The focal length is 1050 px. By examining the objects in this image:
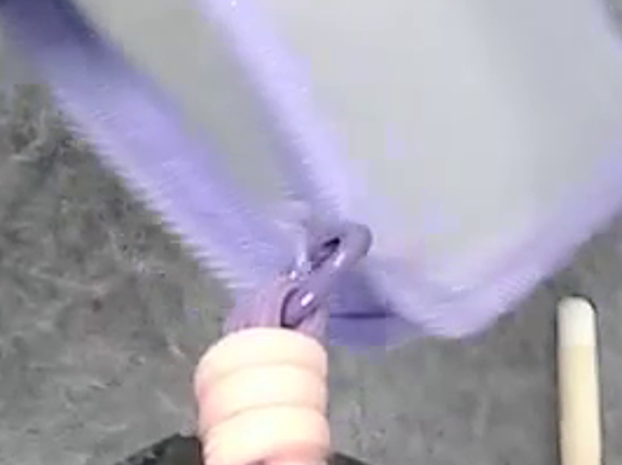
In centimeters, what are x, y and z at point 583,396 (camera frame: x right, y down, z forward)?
(8.7, 5.2, 33.1)

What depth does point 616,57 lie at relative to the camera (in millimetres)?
355

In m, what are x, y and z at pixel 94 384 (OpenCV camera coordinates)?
(-0.063, 0.044, 0.304)

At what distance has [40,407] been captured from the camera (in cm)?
29.9

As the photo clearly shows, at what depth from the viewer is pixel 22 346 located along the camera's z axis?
301 millimetres

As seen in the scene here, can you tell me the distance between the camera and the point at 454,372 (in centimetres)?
33.0

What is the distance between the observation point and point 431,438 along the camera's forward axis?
32.4 cm

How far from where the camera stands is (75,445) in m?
0.300

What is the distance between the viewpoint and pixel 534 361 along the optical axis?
13.28 inches

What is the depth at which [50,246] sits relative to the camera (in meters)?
0.308

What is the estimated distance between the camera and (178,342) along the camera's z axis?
12.26 inches

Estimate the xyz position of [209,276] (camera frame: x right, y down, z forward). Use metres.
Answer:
(-0.031, 0.013, 0.317)
